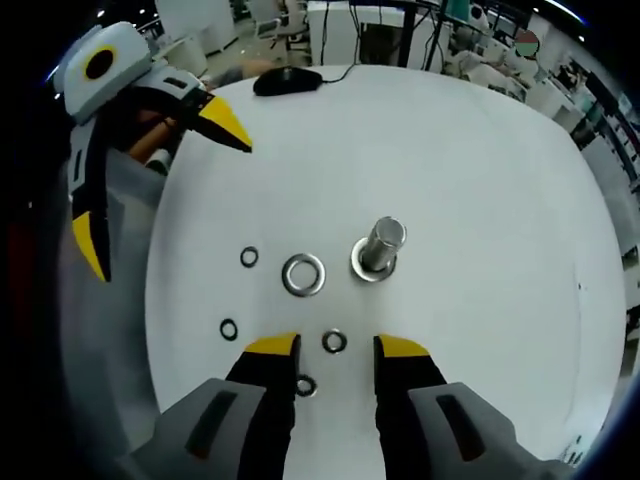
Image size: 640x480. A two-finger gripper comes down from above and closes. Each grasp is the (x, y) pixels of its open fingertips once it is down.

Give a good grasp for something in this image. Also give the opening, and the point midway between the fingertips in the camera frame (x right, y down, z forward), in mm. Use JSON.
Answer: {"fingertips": [[352, 236], [404, 268]], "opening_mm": 40, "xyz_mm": [33, 5, 134]}

